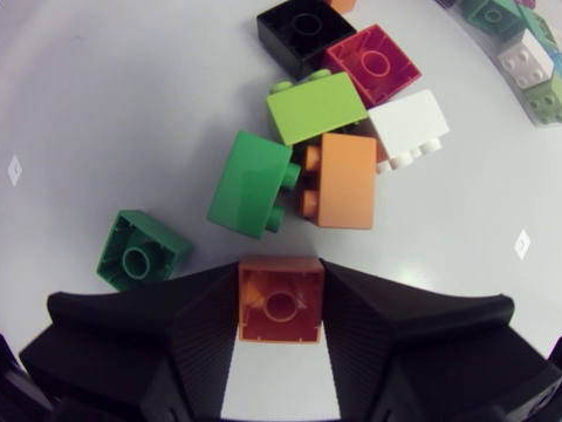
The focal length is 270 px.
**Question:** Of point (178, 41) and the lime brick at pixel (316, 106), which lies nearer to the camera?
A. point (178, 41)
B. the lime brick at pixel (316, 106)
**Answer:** B

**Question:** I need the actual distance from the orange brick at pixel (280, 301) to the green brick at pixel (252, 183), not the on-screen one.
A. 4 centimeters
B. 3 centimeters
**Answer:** A

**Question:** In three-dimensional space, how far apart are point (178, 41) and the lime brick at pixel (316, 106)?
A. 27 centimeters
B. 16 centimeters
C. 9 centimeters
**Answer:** C

